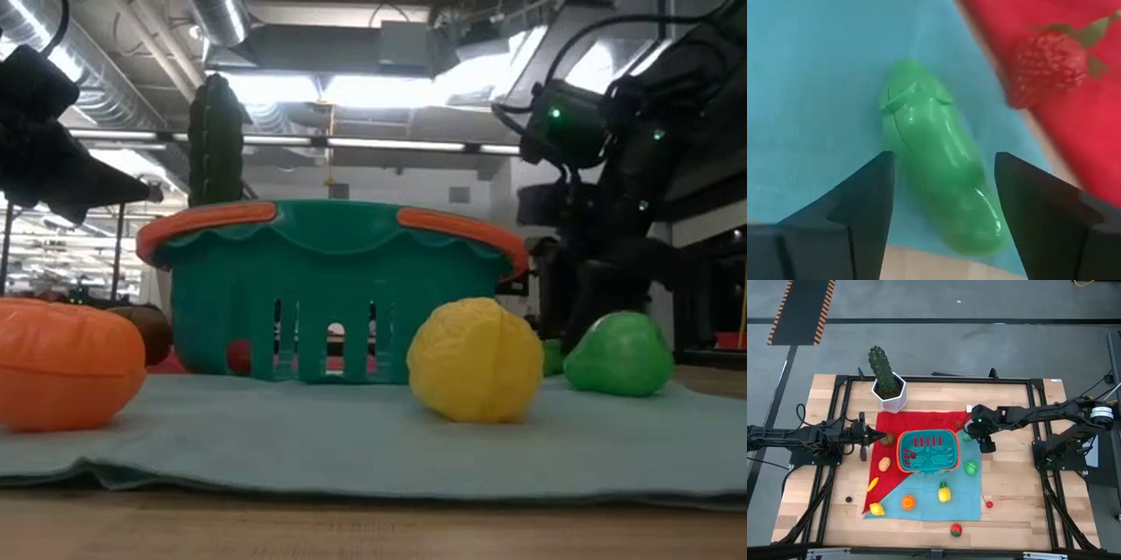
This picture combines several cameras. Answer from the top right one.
depth of the blue cloth at pixel [760, 93]: 12 centimetres.
the green pepper at pixel [941, 169] real-world length: 9 centimetres.
the green pepper at pixel [941, 169] breadth: 3 centimetres.
spatial distance the blue cloth at pixel [760, 93] to the green pepper at pixel [941, 169]: 8 centimetres.
